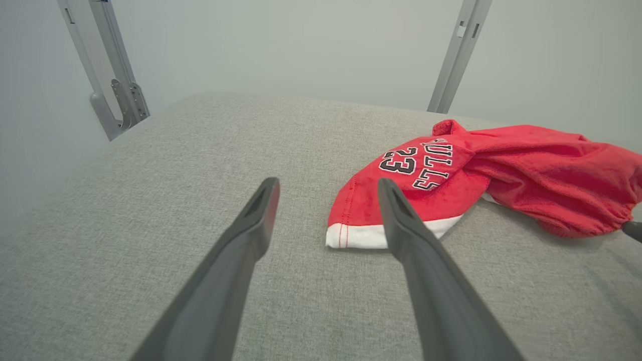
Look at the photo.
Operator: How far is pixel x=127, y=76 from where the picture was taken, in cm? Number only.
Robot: 67.8
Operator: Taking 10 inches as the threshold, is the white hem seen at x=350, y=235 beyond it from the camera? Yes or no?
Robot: No.
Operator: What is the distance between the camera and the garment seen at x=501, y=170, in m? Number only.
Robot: 0.220
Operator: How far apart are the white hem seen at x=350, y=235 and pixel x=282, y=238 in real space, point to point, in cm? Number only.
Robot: 5.3
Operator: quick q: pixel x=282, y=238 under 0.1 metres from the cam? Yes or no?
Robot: No.
